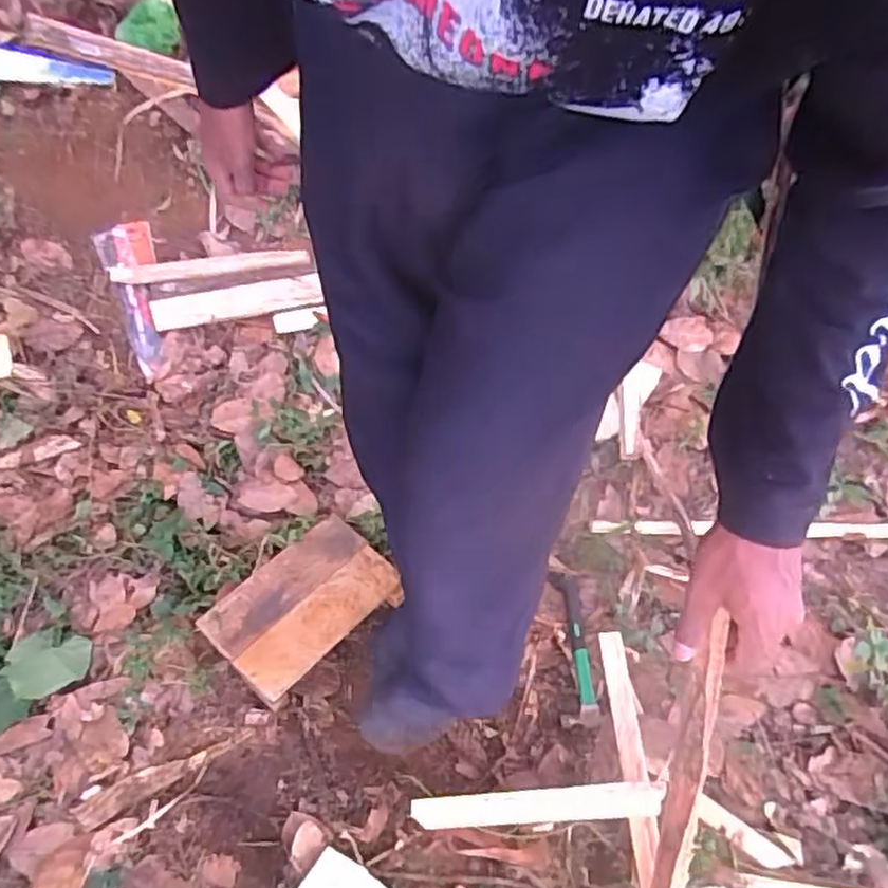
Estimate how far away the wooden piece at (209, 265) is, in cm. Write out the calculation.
Edge pixels: (109, 279), (310, 256)
Physical span ~ 39.9 cm
Span in the image = sqrt((310 - 109)**2 + (279 - 256)**2) = 202 px
Focal length ~ 730 px
Depth = focal length * physical span / span in the image = 730 * 39.9 / 202 = 144.2 cm
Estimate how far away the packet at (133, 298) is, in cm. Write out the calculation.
Edge pixels: (106, 230), (155, 378)
Physical span ~ 30.2 cm
Span in the image = sqrt((155 - 106)**2 + (378 - 230)**2) = 156 px
Depth = focal length * physical span / span in the image = 730 * 30.2 / 156 = 141.3 cm
